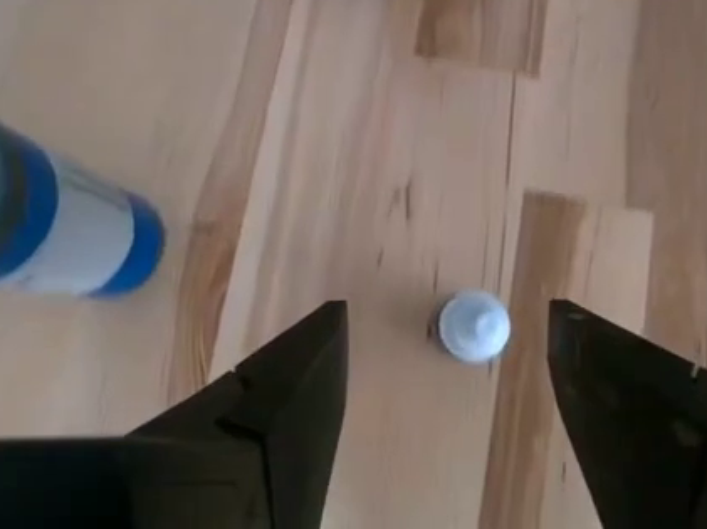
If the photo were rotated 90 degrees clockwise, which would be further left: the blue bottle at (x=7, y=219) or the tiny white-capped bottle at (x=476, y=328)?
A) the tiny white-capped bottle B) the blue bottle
A)
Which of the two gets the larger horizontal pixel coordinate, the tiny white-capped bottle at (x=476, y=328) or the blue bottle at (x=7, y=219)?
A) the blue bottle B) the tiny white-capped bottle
B)
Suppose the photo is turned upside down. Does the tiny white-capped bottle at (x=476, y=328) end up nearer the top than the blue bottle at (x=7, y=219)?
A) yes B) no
A)
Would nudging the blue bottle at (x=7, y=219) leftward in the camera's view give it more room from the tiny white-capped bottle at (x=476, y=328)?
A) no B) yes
B)
